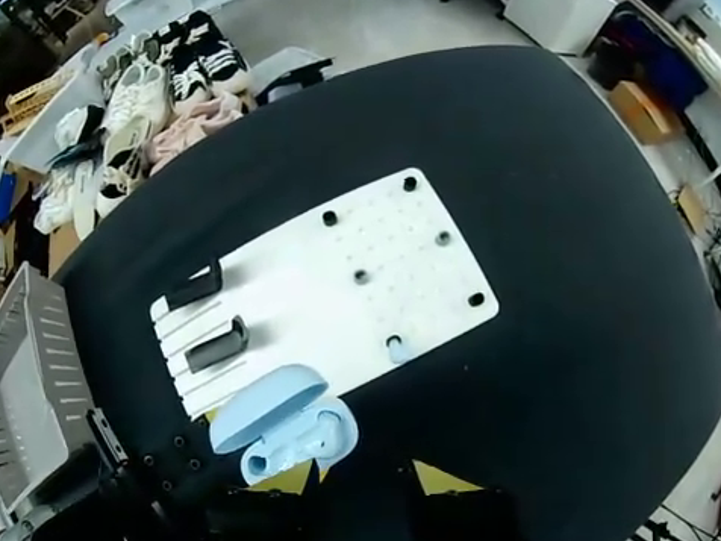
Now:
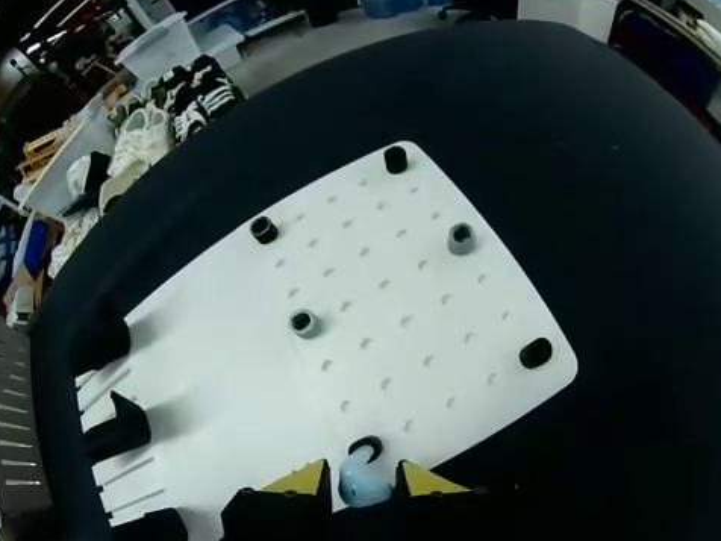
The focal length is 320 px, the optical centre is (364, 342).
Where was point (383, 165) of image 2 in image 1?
[402, 185]
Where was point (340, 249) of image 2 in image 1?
[376, 235]
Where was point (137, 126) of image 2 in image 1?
[132, 80]
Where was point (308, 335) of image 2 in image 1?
[361, 283]
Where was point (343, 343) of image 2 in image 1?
[379, 288]
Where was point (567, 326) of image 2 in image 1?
[496, 287]
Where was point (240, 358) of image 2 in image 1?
[317, 294]
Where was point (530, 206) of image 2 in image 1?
[483, 218]
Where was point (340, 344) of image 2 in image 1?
[377, 288]
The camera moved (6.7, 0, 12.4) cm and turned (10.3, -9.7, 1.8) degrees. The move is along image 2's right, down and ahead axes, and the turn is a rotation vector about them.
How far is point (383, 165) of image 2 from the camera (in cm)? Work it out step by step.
Match in image 1: (402, 185)
Lens distortion: too large to triangulate
Depth by eye: about 15.9 cm
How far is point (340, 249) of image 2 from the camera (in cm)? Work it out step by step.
Match in image 1: (376, 235)
Lens distortion: small
Without the rotation = (376, 235) rotated by (-10.3, 9.7, -1.8) degrees = (427, 293)
Parallax in x = 427 - 340 = 87 px
Pixels from centre = 427 - 364 = 63 px
Depth = (focal length * move right - pixels from centre * move ahead) / parallax = (320 * 6.7 - 63 * 12.4) / 87 = (2144 - 781.2) / 87 = 1362.8 / 87 = 15.7 cm
